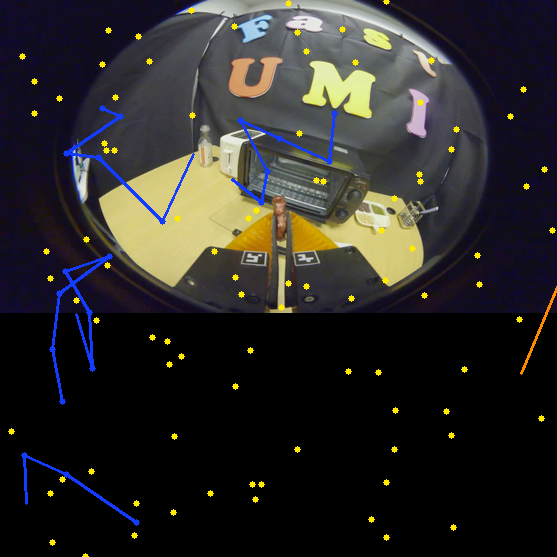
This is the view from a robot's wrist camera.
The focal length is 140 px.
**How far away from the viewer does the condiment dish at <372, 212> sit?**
That's 15.0 inches.

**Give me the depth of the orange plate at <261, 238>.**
It's roughly 3.4 inches from the lens.

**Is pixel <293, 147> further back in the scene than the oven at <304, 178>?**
no

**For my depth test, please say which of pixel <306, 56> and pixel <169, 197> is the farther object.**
Pixel <306, 56>, it's more distant.

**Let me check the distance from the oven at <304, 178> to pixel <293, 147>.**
7.1 inches

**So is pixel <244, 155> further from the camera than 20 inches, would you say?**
no

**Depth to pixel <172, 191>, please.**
Pixel <172, 191> sits about 13.7 inches away.

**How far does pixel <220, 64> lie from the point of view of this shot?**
I'd estimate 24.1 inches.

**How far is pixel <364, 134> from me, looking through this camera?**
Its depth is about 23.6 inches.

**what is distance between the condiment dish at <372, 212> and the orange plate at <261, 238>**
That's roughly 18.5 inches.

